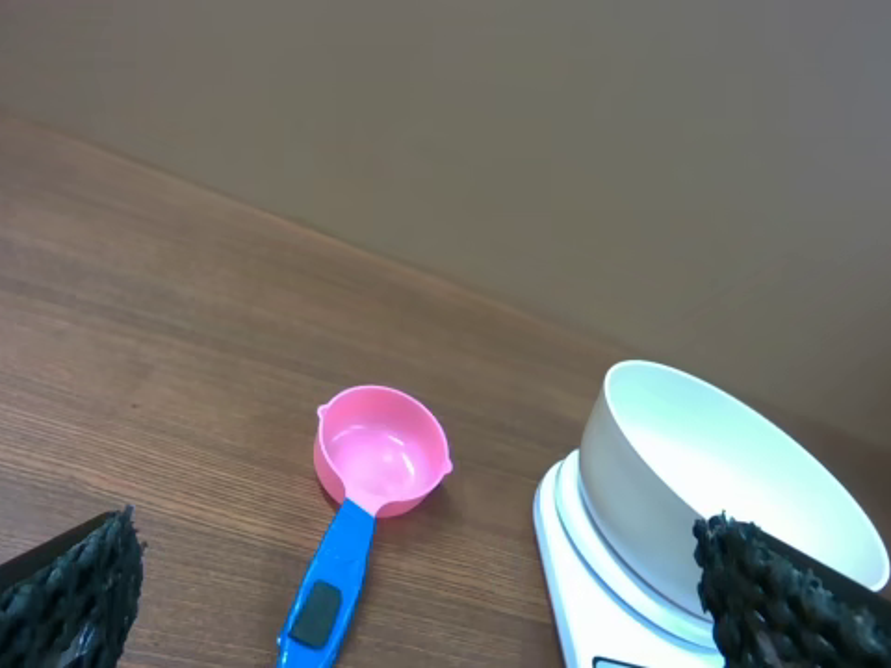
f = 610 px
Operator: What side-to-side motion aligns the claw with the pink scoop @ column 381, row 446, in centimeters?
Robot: left 3.2 cm
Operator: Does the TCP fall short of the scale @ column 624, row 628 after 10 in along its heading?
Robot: nope
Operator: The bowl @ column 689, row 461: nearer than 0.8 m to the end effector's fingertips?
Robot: yep
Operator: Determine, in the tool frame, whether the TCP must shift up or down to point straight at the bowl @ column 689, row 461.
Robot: down
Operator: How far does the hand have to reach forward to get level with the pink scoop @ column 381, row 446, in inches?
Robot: approx. 9.0 in
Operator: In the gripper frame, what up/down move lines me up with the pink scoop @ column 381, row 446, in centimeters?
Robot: down 14.9 cm
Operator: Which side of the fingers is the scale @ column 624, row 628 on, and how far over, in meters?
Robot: right 0.097 m
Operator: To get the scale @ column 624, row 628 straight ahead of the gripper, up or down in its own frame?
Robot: down
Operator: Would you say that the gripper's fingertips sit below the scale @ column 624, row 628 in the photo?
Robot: nope
